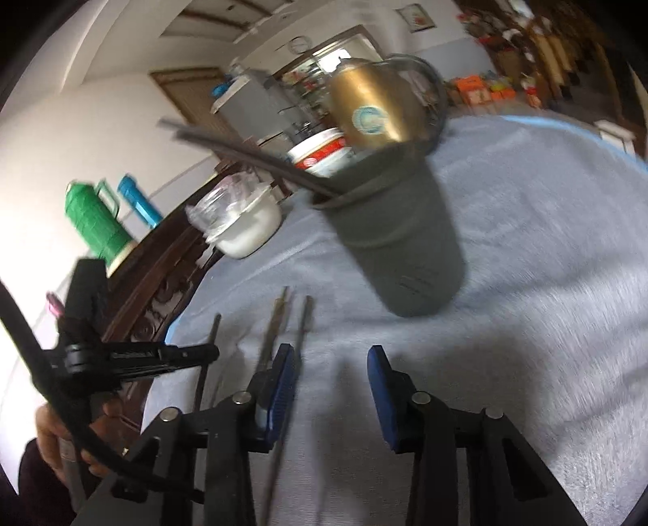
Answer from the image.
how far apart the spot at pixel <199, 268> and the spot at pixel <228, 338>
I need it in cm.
42.2 centimeters
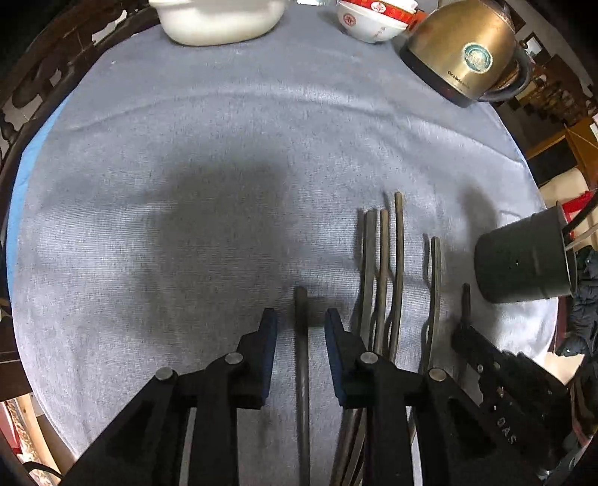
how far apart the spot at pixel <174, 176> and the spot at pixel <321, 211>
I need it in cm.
10.3 centimeters
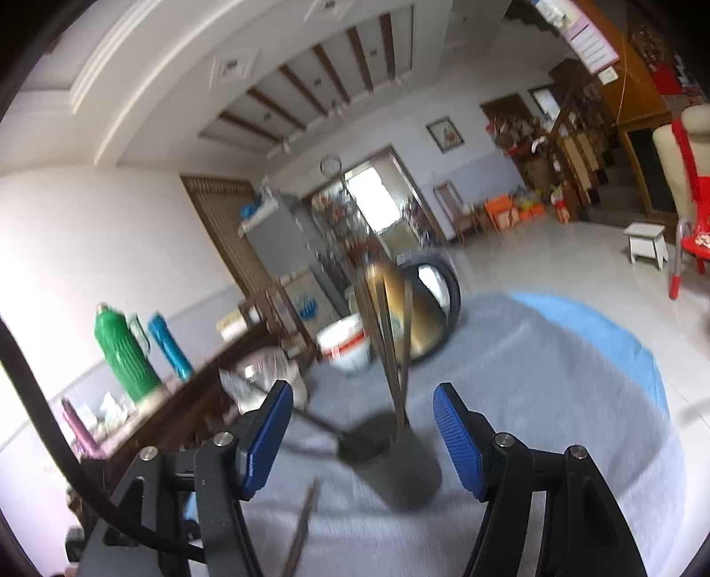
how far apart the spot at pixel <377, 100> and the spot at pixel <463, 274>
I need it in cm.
317.9 centimeters
